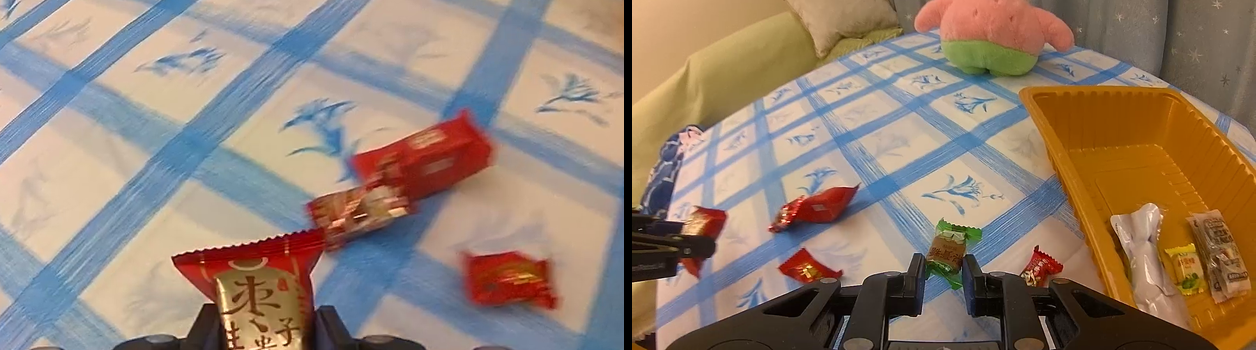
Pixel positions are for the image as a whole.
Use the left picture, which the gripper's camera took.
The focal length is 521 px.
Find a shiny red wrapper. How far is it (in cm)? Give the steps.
Position in the image: (362, 216)
Edge pixels: (350, 189), (369, 232)
Size in pixels = √((369 − 350)² + (232 − 189)²) = 47 px
Actual size ≈ 2.2 cm
Depth = focal length × actual size ÷ size in pixels = 521 × 2.2 ÷ 47 = 24.4 cm
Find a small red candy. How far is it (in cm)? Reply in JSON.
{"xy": [509, 278], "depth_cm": 19.7}
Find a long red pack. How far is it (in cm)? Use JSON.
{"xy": [422, 160], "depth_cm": 23.1}
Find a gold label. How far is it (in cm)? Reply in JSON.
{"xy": [261, 300], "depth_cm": 14.6}
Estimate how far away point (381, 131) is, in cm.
27.9
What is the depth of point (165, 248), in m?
0.249
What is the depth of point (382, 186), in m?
0.224
